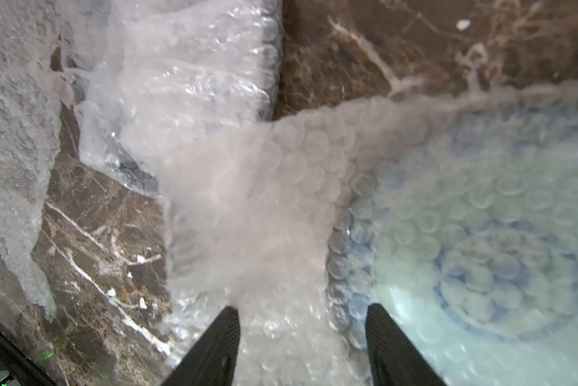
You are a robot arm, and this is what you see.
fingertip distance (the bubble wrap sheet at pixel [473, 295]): 80 mm
